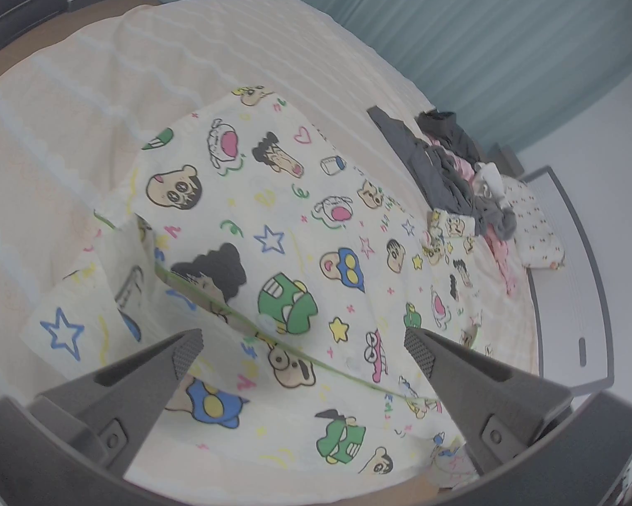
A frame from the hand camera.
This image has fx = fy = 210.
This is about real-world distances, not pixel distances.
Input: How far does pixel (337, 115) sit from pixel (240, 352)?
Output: 36.4 cm
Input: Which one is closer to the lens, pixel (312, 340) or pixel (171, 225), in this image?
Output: pixel (171, 225)
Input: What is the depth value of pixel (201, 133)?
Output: 17.0 cm
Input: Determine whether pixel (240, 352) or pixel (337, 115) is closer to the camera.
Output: pixel (240, 352)
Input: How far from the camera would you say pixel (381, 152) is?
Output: 35.8 cm
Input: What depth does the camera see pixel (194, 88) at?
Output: 18.0 cm
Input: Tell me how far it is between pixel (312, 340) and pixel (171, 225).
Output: 13.5 cm
